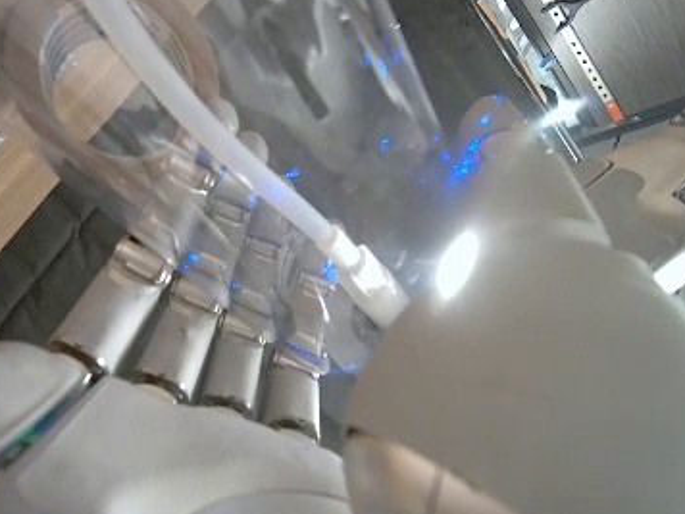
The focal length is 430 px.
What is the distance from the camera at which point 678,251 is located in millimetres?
277

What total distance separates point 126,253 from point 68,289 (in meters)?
0.492

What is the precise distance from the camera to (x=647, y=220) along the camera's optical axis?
0.943 feet

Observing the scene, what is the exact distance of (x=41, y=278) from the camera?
478 mm

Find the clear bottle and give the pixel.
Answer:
(139, 60)

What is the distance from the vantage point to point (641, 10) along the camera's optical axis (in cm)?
203.0

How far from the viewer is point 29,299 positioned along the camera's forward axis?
1.532 feet

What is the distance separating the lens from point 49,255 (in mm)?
487

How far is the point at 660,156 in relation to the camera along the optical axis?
0.314m

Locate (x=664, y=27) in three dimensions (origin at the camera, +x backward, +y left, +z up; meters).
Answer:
(-2.041, -1.197, 0.794)

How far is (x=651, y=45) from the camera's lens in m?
2.107

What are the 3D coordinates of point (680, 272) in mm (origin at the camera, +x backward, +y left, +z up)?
(-281, -181, -11)
